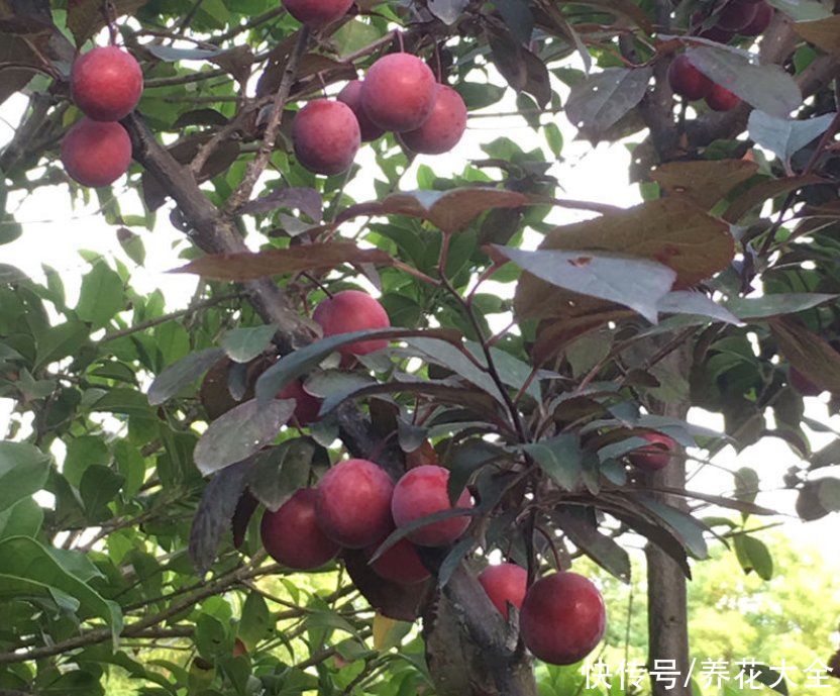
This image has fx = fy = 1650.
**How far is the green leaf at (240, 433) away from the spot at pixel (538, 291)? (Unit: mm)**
120 millimeters

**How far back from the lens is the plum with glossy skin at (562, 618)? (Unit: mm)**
591 millimeters

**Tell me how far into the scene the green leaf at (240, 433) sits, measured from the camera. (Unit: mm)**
569 millimeters

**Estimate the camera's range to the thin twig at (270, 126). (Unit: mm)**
617 millimeters

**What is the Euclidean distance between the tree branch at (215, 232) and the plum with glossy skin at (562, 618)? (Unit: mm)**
191 millimeters

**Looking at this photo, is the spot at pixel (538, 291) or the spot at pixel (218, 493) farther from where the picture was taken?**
The spot at pixel (218, 493)

